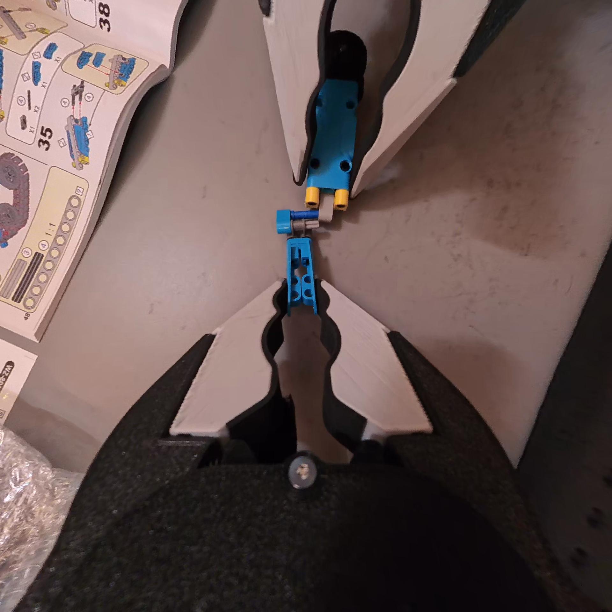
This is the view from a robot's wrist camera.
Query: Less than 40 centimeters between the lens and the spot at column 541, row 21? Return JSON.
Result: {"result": true}
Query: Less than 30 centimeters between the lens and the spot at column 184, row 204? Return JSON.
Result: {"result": true}
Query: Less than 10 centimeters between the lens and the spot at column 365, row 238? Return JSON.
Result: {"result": false}
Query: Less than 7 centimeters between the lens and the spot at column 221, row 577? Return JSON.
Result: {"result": true}
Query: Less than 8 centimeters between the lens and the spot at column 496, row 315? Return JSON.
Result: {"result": false}
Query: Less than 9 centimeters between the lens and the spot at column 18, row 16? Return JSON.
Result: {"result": false}
